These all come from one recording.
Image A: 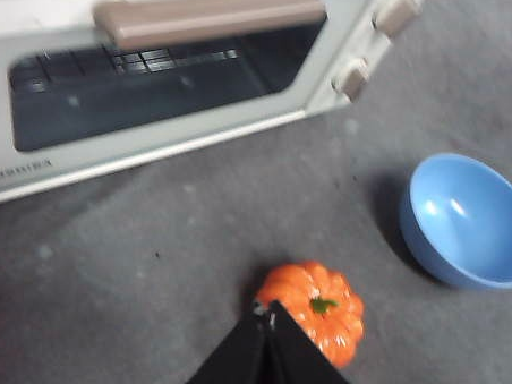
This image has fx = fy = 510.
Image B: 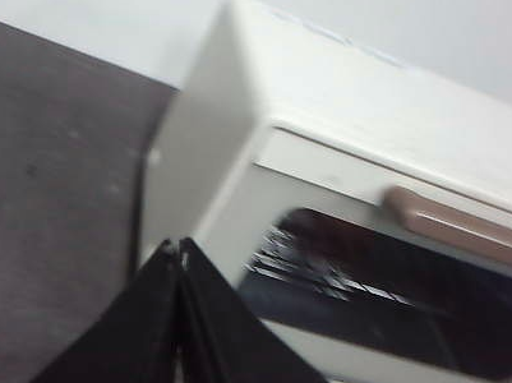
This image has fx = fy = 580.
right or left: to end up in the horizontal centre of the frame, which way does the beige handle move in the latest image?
left
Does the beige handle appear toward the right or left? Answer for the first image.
left
